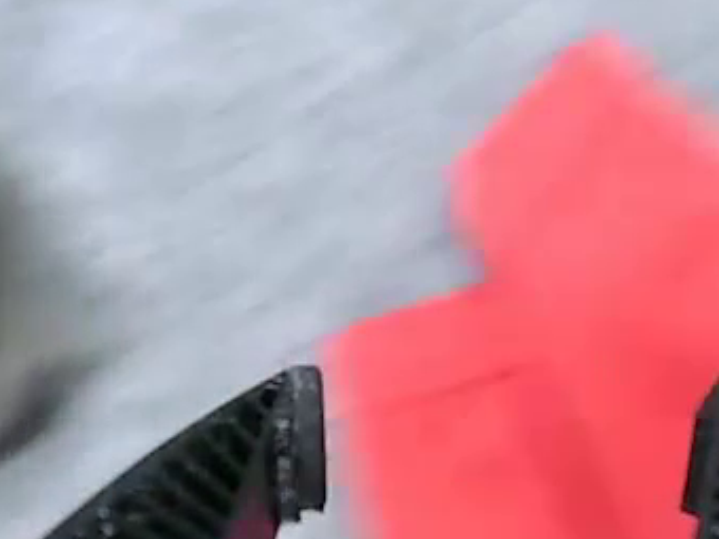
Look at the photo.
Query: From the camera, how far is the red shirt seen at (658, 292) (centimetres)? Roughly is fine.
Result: 23 cm
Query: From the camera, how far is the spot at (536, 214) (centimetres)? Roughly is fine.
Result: 23 cm
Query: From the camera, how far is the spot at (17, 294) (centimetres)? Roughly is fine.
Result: 20 cm
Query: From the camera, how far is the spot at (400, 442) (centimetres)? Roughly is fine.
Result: 21 cm
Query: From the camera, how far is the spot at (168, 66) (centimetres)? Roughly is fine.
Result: 22 cm
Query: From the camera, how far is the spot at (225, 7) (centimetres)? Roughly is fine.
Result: 22 cm
